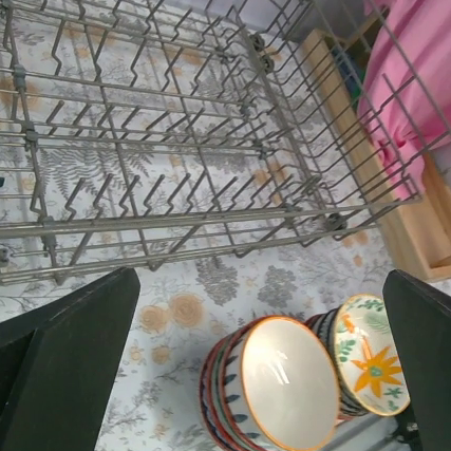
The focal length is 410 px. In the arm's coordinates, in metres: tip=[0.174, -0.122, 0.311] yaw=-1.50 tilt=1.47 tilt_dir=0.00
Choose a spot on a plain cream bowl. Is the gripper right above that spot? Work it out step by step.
Plain cream bowl: pixel (282, 381)
Where the gripper would land: (72, 392)
Gap right in the picture ≈ 0.155 m
Gap up in the picture ≈ 0.009 m
Picture right, in the arm's axes = (cos(yaw), sin(yaw)) = (cos(-1.50), sin(-1.50)) = (0.071, -0.997)
Picture up, in the arm's axes = (-sin(yaw), cos(yaw)) = (0.997, 0.071)
Move = gap right × picture right + gap up × picture up = 0.155 × (0.071, -0.997) + 0.009 × (0.997, 0.071) = (0.020, -0.154) m
Goal = tip + move = (0.174, -0.122) + (0.020, -0.154) = (0.194, -0.276) m
Length of the move = √(0.020² + (-0.154)²) = 0.155 m
Lined up (within 0.02 m)? 0.155 ≥ 0.02, so no
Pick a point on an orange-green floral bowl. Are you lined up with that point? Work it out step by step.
Orange-green floral bowl: pixel (377, 364)
Where the gripper would land: (72, 392)
Gap right in the picture ≈ 0.304 m
Gap up in the picture ≈ 0.045 m
Picture right, in the arm's axes = (cos(yaw), sin(yaw)) = (cos(-1.50), sin(-1.50)) = (0.071, -0.997)
Picture up, in the arm's axes = (-sin(yaw), cos(yaw)) = (0.997, 0.071)
Move = gap right × picture right + gap up × picture up = 0.304 × (0.071, -0.997) + 0.045 × (0.997, 0.071) = (0.066, -0.300) m
Goal = tip + move = (0.174, -0.122) + (0.066, -0.300) = (0.240, -0.422) m
Length of the move = √(0.066² + (-0.300)²) = 0.307 m
Lined up (within 0.02 m)? 0.307 ≥ 0.02, so no
